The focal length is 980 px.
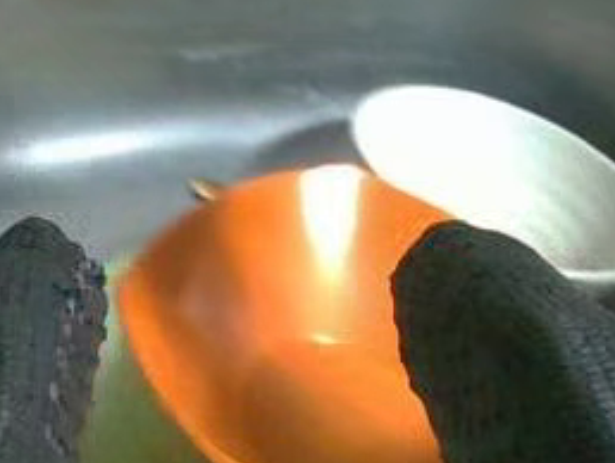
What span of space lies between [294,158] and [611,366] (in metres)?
0.491

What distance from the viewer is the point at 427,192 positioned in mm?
524

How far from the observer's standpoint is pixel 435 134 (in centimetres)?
55.2

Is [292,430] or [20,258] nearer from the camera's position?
[20,258]

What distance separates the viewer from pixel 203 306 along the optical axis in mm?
382

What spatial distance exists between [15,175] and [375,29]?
231 millimetres

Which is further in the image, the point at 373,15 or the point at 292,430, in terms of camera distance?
the point at 373,15

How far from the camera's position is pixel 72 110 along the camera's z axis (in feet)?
1.606

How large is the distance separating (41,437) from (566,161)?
513 millimetres

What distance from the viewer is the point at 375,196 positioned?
1.403ft

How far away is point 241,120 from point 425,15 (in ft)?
0.416

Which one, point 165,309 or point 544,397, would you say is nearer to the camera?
point 544,397

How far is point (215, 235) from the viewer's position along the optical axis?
395 mm

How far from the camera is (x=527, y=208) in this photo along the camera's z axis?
1.731 feet

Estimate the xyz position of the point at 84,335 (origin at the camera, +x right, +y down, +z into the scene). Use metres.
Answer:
(-0.021, 0.010, 0.089)

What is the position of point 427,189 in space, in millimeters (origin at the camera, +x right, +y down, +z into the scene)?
(62, -22, 525)

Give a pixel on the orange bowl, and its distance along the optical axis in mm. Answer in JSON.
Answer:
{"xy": [296, 349], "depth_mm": 412}

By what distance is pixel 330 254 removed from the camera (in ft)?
1.389
